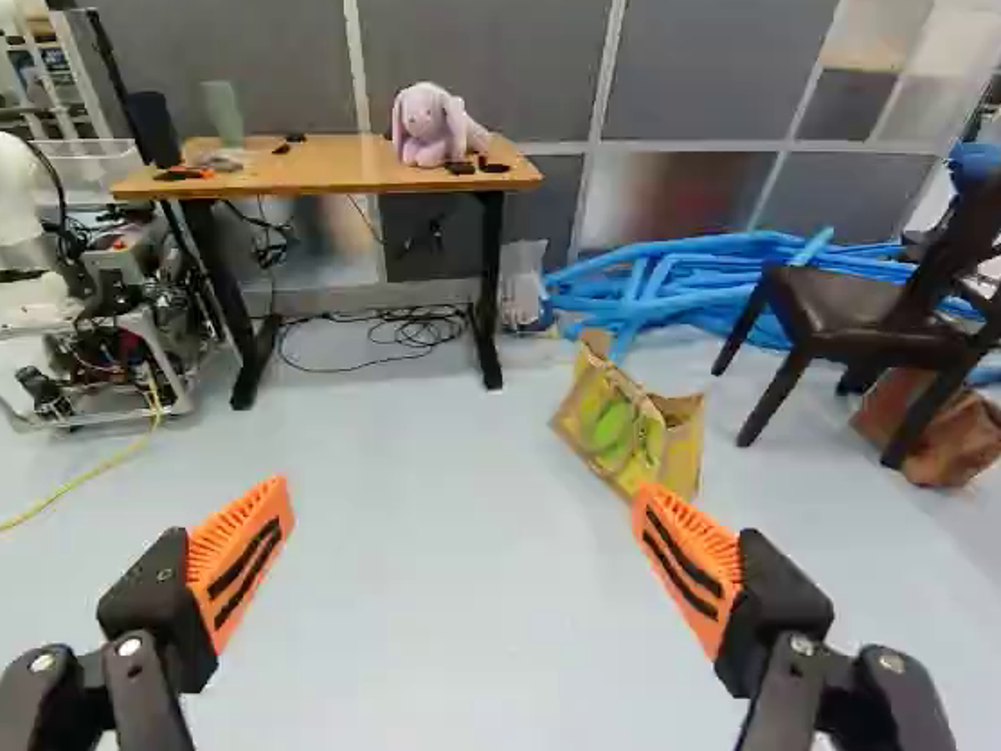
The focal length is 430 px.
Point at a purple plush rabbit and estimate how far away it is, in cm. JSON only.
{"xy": [434, 130], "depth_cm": 110.9}
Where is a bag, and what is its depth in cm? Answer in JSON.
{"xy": [638, 436], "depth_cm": 114.7}
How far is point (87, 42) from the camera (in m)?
1.16
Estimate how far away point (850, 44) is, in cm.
151.5
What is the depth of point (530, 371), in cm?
164.2
